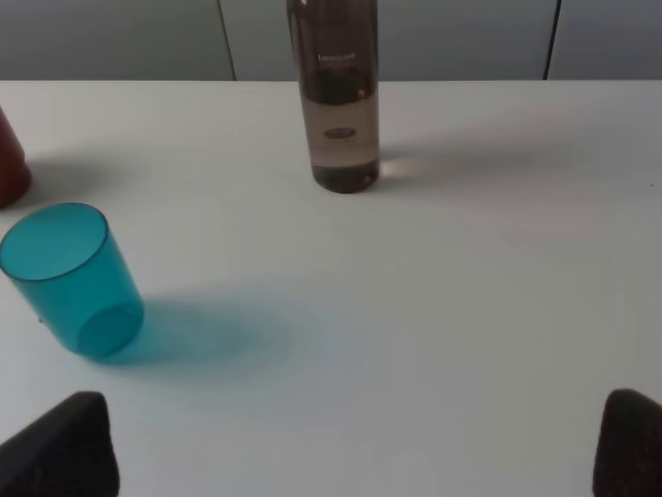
(1) Let me know the depth of the teal translucent cup seen at [71, 278]. Report lengths in inches. Return JSON.
Solution: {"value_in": 15.0}
(2) How much distance separates the camera from the smoky translucent bottle seen at [333, 98]? Report lengths in inches. Return JSON.
Solution: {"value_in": 19.4}
(3) Would point [44, 364] be more than 30 inches from the camera in this shot? Return JSON.
Solution: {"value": false}
(4) What's the distance to point [510, 323] from the camera position? Report lengths in inches. Return JSON.
Solution: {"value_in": 17.8}
(5) Please estimate how far the smoky translucent bottle seen at [333, 98] lies from point [206, 323]. Report lengths in inches. Return JSON.
Solution: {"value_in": 7.8}
(6) In three-dimensional space, how far apart are the teal translucent cup seen at [71, 278] and point [510, 323]? Report lengths in inches. Return JSON.
Solution: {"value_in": 11.6}
(7) What is the depth value of point [206, 323]? Report lengths in inches. Return JSON.
Solution: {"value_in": 18.3}
